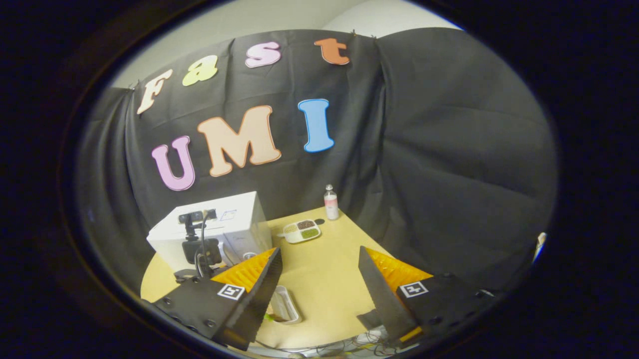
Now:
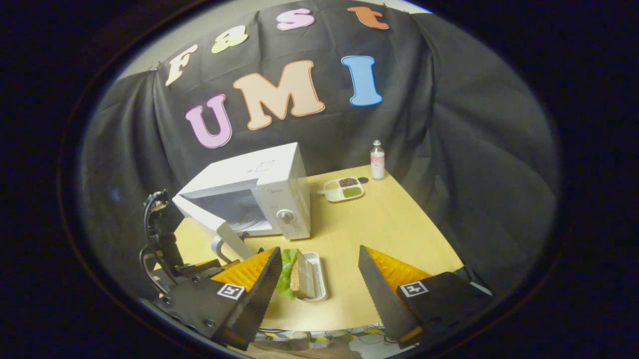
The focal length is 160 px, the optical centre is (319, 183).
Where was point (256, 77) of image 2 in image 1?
[219, 121]
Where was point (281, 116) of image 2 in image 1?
[241, 164]
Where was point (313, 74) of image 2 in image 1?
[271, 120]
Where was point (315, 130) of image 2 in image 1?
[272, 177]
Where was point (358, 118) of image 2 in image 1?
[312, 163]
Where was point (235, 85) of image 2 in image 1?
[199, 128]
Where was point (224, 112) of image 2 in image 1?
[188, 155]
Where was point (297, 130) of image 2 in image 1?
[255, 178]
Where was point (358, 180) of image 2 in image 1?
[315, 222]
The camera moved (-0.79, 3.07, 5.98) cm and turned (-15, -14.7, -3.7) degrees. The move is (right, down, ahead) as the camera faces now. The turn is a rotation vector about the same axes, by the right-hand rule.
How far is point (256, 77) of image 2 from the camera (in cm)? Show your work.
Match in image 1: (219, 121)
Lens distortion: too large to triangulate
Estimated depth ≈ 52.3 cm
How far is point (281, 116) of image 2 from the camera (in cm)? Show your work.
Match in image 1: (241, 164)
Lens distortion: too large to triangulate
Estimated depth ≈ 65.3 cm
